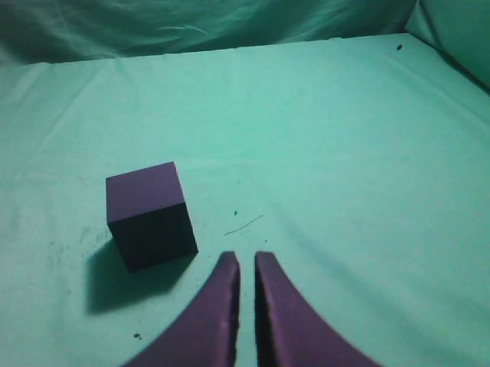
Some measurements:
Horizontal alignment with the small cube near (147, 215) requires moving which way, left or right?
left
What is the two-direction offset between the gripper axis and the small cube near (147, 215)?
left 6.3 cm, down 6.1 cm
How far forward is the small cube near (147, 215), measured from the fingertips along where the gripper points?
12.2 cm
